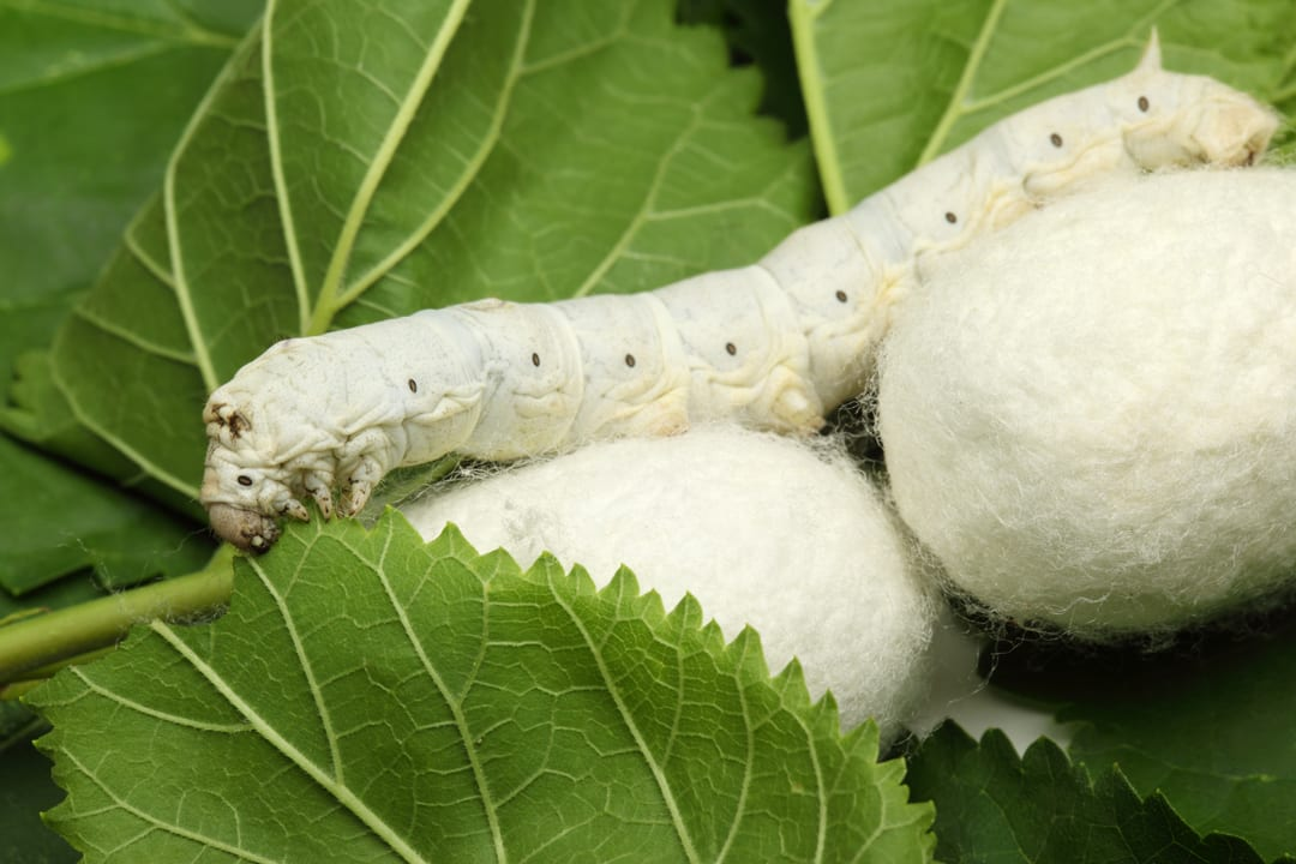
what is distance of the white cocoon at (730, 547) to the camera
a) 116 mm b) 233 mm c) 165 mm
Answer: a) 116 mm
